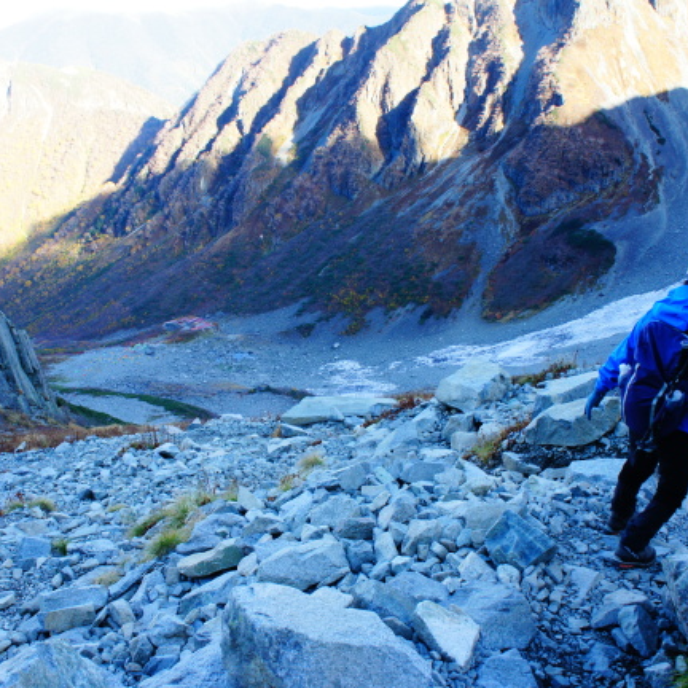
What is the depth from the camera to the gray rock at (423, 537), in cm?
422.7
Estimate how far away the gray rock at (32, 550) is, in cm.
599.6
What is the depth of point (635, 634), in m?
2.990
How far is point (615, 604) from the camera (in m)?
3.229
